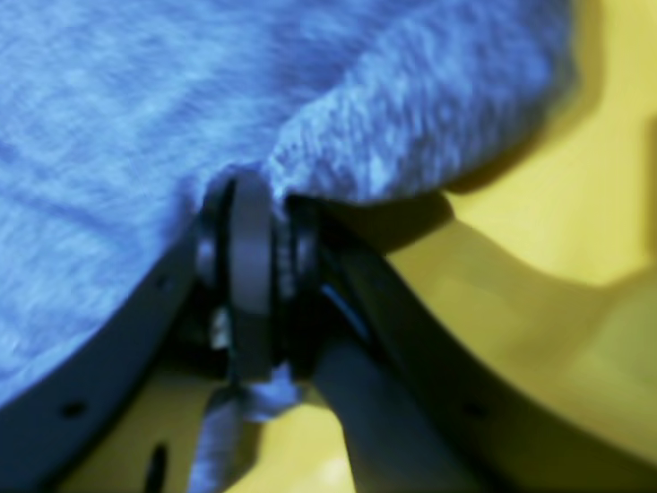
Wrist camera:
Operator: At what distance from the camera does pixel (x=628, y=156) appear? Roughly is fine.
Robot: 11 cm.
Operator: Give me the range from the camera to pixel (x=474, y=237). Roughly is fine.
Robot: 13 cm.
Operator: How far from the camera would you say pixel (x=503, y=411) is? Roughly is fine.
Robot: 6 cm.
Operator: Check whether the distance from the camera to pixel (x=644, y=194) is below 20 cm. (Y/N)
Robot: Y.
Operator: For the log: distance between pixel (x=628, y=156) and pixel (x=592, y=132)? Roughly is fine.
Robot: 1 cm.
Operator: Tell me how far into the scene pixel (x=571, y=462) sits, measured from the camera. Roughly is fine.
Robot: 5 cm.
